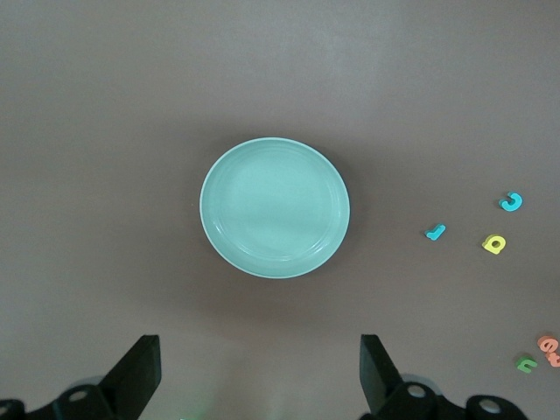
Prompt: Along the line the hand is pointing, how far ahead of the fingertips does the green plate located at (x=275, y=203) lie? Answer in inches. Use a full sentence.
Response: The along-axis distance from the fingertips to the green plate located at (x=275, y=203) works out to 11.9 in.

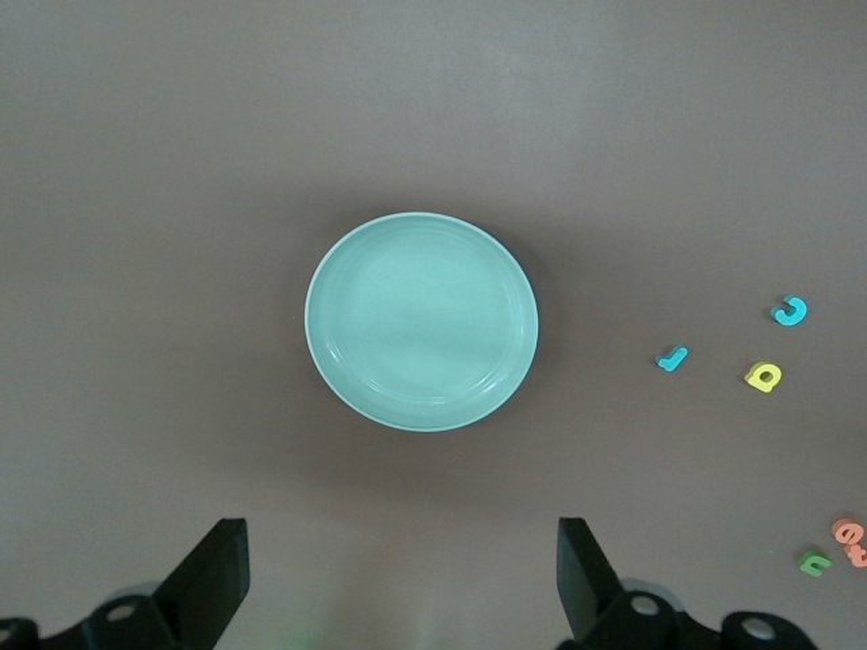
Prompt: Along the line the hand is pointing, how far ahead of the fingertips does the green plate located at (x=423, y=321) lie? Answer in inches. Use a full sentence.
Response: The along-axis distance from the fingertips to the green plate located at (x=423, y=321) works out to 11.8 in.

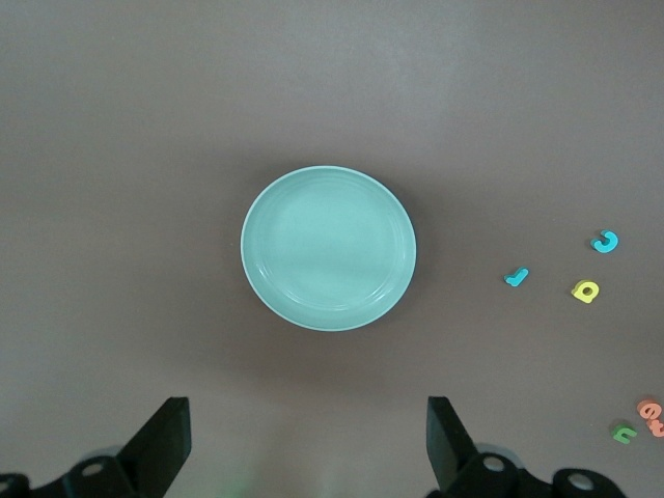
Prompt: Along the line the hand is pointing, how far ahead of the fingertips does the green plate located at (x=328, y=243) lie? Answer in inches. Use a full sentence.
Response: The along-axis distance from the fingertips to the green plate located at (x=328, y=243) works out to 12.1 in.

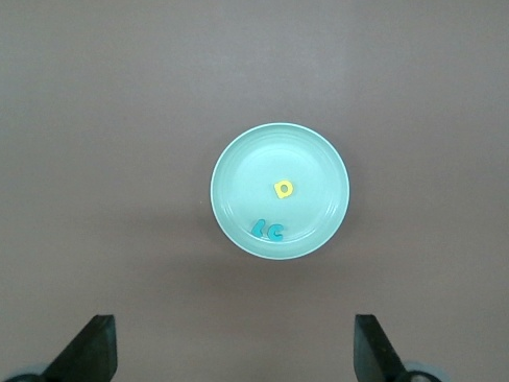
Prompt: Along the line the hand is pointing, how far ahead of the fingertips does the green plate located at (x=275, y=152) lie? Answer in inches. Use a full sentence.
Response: The along-axis distance from the fingertips to the green plate located at (x=275, y=152) works out to 16.9 in.

